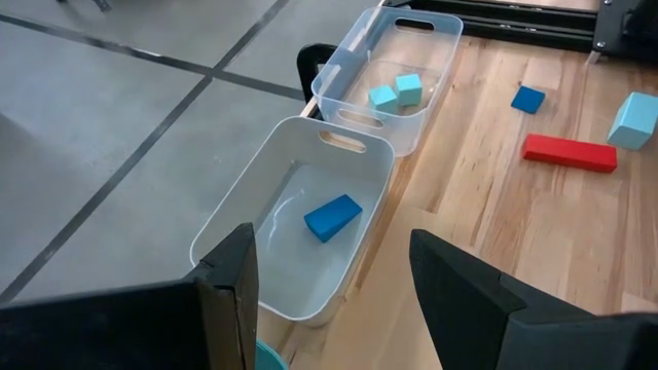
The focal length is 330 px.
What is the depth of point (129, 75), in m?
2.099
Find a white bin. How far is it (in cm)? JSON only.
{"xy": [302, 171], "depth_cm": 42.6}
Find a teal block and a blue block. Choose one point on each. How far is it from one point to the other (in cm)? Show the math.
Teal block: pixel (407, 82), depth ≈ 44.9 cm
Blue block: pixel (330, 217), depth ≈ 36.9 cm
Gap across the image ≈ 20.3 cm
Depth gap = 44.9 − 36.9 = 8.0 cm
Straight-line distance = √(gap across the image² + depth gap²) = √(20.3² + 8.0²) = 21.8 cm
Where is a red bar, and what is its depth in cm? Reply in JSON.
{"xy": [570, 153], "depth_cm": 37.3}
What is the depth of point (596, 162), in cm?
36.2
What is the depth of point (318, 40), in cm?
199.6
